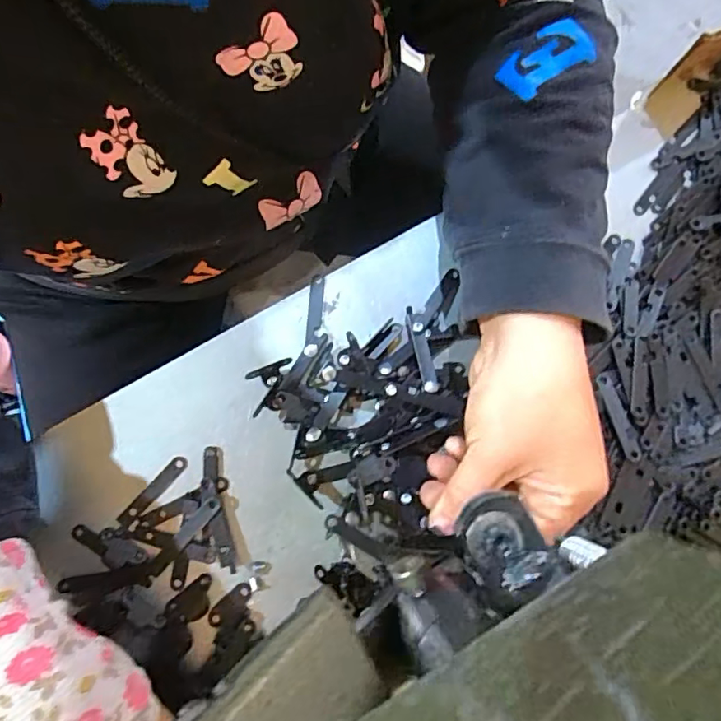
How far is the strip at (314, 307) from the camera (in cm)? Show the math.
Edge pixels: (319, 276), (312, 344)
Real size ≈ 4.2 cm
Size in the image = √((319 − 312)² + (344 − 276)²) = 68 px
Focal length ≈ 550 px
Depth = focal length × real size / size in the image = 550 × 4.2 / 68 = 34.0 cm
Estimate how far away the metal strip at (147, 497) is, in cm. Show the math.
Edge pixels: (185, 458), (120, 526)
Real size ≈ 5.5 cm
Size in the image = √((185 − 120)² + (526 − 458)²) = 94 px
Depth = focal length × real size / size in the image = 550 × 5.5 / 94 = 32.2 cm
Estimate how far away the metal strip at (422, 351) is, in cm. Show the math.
Edge pixels: (410, 308), (433, 393)
Real size ≈ 5.3 cm
Size in the image = √((433 − 410)² + (393 − 308)²) = 88 px
Depth = focal length × real size / size in the image = 550 × 5.3 / 88 = 33.1 cm
